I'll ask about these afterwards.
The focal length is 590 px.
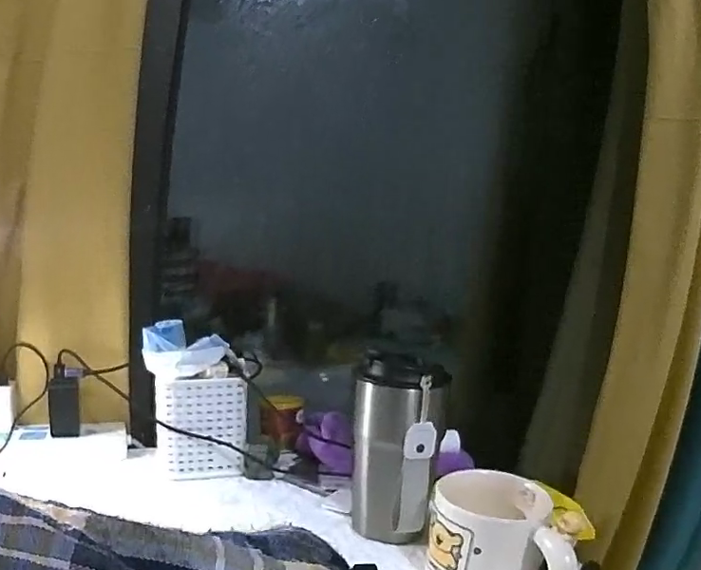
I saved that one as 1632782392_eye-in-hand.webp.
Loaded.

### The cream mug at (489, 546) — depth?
It's 15.6 inches away.

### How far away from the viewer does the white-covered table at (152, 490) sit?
It's 22.3 inches away.

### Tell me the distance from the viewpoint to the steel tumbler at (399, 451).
The depth is 18.9 inches.

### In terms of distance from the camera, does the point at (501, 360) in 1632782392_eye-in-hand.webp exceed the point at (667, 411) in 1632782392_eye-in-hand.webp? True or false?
true

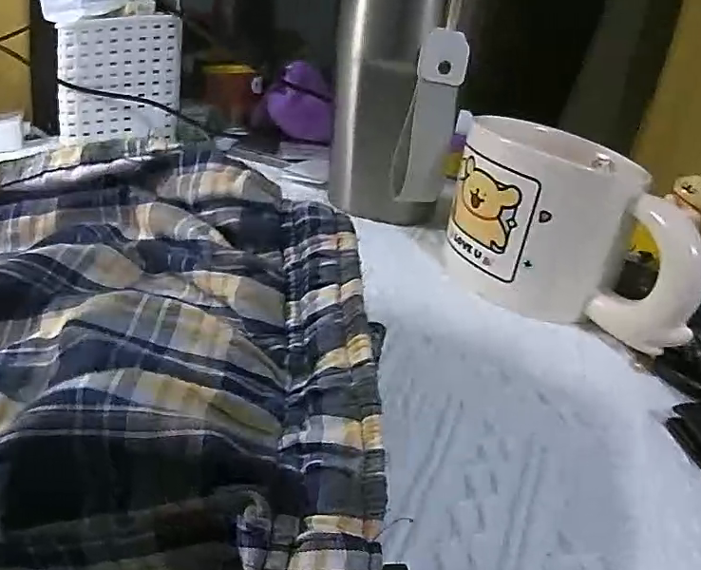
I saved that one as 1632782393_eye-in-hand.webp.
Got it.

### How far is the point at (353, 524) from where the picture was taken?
Roughly 4.3 inches from the viewpoint.

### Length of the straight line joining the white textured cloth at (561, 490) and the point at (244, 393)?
approx 4.3 inches

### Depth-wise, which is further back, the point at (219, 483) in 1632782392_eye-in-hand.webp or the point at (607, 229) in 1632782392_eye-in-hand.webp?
The point at (607, 229) in 1632782392_eye-in-hand.webp, it's more distant.

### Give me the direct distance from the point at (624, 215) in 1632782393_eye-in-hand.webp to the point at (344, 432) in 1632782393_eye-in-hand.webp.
Just about 7.8 inches.

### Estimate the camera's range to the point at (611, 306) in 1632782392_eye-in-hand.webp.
I'd say 29.3 inches.

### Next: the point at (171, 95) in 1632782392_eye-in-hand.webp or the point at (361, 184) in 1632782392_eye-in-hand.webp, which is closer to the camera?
The point at (171, 95) in 1632782392_eye-in-hand.webp is nearer.

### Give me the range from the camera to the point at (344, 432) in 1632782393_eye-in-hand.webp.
Maybe 5.1 inches.

